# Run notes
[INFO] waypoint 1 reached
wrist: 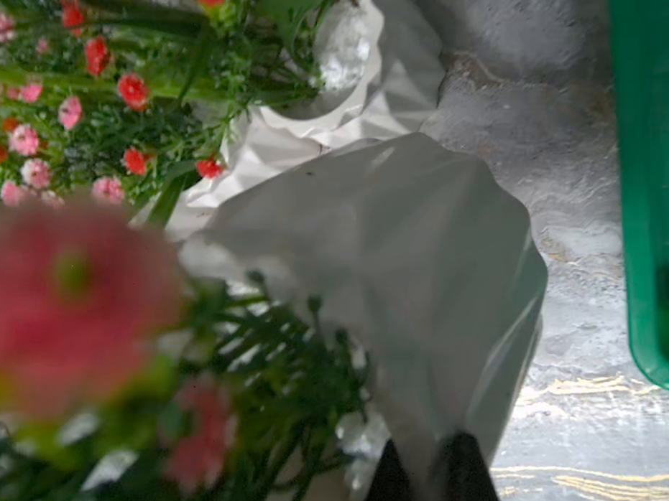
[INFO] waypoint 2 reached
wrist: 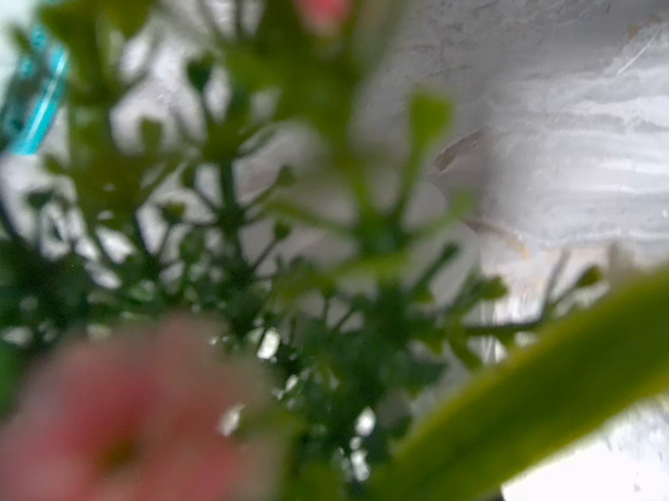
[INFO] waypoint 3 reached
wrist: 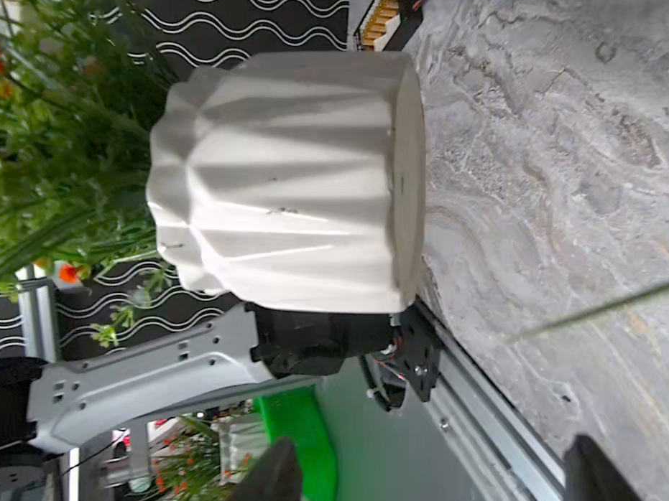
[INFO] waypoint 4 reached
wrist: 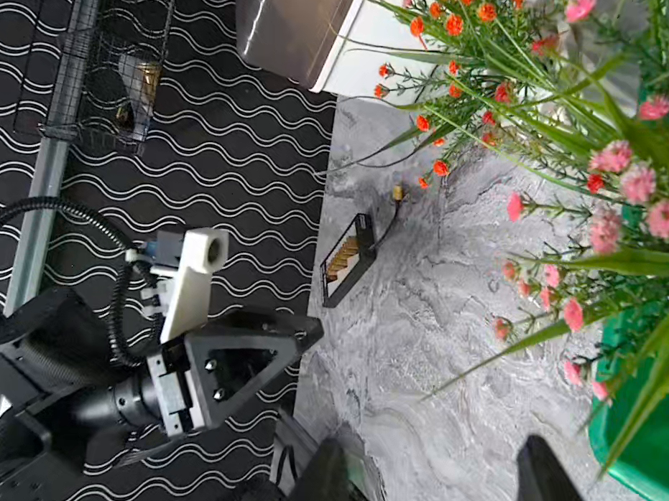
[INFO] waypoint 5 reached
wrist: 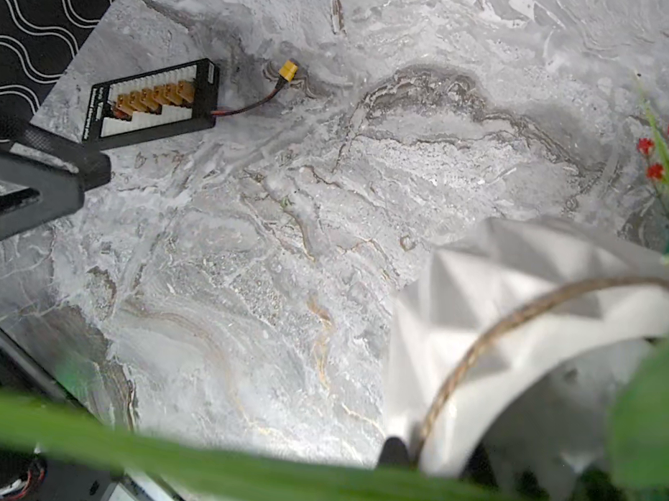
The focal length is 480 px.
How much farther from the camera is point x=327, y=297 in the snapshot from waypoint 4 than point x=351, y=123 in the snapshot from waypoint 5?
11.4 inches
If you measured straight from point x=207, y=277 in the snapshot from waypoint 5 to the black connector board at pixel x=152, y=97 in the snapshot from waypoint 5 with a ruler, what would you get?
7.3 inches
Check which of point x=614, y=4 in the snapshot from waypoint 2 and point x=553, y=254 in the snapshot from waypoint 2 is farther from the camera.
point x=553, y=254 in the snapshot from waypoint 2
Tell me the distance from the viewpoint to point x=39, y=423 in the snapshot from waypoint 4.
17.1 inches
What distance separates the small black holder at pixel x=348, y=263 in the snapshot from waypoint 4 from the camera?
26.8 inches
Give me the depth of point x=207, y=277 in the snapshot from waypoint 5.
18.3 inches
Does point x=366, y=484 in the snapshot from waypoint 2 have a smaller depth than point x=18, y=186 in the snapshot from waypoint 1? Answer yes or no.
yes
